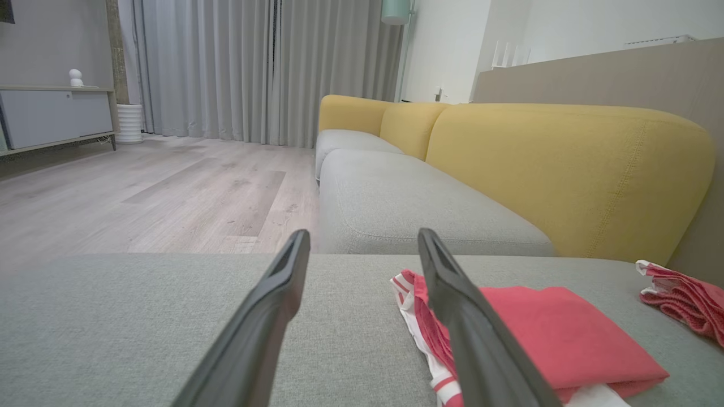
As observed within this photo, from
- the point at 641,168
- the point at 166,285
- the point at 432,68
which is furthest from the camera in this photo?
the point at 432,68

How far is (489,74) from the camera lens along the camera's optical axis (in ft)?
5.30

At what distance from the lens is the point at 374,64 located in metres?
3.36

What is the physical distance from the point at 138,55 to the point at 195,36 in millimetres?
660

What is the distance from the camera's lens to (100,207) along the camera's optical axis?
1257mm

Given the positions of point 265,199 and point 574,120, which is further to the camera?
point 265,199

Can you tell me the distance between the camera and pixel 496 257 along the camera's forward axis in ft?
1.54

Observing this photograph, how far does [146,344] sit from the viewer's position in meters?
0.22

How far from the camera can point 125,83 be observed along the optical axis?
8.114 ft

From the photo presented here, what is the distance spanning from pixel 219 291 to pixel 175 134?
3.77 meters

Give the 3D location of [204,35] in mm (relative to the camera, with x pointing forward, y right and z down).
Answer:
(2970, -1738, -1988)

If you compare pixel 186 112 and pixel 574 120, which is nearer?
pixel 574 120

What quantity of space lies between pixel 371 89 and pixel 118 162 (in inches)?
106.21

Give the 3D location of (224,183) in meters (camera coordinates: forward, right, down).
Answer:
(1.795, -0.898, -0.206)

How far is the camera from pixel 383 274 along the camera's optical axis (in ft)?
1.20

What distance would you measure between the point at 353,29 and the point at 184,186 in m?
2.71

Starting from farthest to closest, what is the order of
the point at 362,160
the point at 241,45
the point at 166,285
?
the point at 241,45 > the point at 362,160 > the point at 166,285

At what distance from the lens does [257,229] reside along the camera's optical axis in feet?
4.15

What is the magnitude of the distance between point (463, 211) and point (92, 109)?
272.1 centimetres

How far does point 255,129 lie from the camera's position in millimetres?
3397

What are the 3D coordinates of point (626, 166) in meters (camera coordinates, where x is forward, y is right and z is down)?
(0.592, 0.590, -0.109)

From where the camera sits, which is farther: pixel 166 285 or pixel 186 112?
pixel 186 112

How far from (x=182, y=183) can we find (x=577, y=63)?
6.945ft
